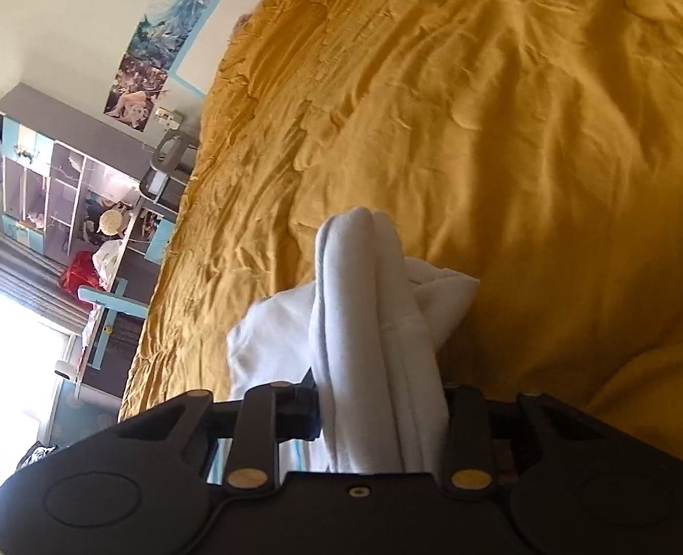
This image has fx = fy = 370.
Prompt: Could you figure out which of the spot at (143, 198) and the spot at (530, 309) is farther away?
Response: The spot at (143, 198)

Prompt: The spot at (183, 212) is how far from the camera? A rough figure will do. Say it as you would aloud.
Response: One hundred twenty-two centimetres

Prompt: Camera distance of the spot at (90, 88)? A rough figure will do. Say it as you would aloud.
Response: One hundred fifty-four centimetres

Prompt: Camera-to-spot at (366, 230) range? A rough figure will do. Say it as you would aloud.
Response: Eleven centimetres

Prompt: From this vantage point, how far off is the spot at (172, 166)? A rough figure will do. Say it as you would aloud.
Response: One hundred fifty-six centimetres

